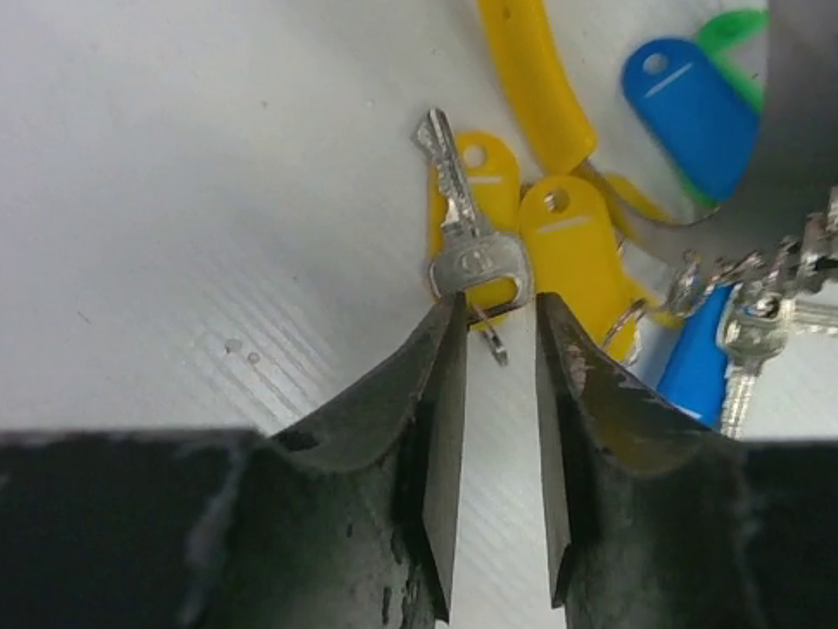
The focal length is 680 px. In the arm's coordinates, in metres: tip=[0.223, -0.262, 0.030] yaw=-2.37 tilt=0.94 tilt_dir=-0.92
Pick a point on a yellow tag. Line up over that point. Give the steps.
Yellow tag: pixel (565, 230)
Where the gripper would land: (491, 303)
Gap right in the image ≈ 0.017 m
Gap up in the image ≈ 0.017 m
Image right, in the arm's axes = (cos(yaw), sin(yaw)) = (cos(-2.37), sin(-2.37)) = (-0.717, -0.697)
Image up, in the arm's axes = (-sin(yaw), cos(yaw)) = (0.697, -0.717)
Move = gap right × image right + gap up × image up = 0.017 × (-0.717, -0.697) + 0.017 × (0.697, -0.717) = (0.000, -0.024) m
Goal = tip + move = (0.223, -0.262) + (0.000, -0.024) = (0.223, -0.286) m
Length of the move = √(0.000² + (-0.024)²) = 0.024 m
Already lined up (within 0.02 m)? 0.024 ≥ 0.02, so no
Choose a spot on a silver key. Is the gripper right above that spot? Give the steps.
Silver key: pixel (474, 256)
Where the gripper would land: (491, 303)
Gap right in the image ≈ -0.005 m
Gap up in the image ≈ 0.011 m
Image right, in the arm's axes = (cos(yaw), sin(yaw)) = (cos(-2.37), sin(-2.37)) = (-0.717, -0.697)
Image up, in the arm's axes = (-sin(yaw), cos(yaw)) = (0.697, -0.717)
Move = gap right × image right + gap up × image up = -0.005 × (-0.717, -0.697) + 0.011 × (0.697, -0.717) = (0.011, -0.004) m
Goal = tip + move = (0.223, -0.262) + (0.011, -0.004) = (0.234, -0.266) m
Length of the move = √(0.011² + (-0.004)²) = 0.012 m
Lined up (within 0.02 m)? 0.012 < 0.02, so yes
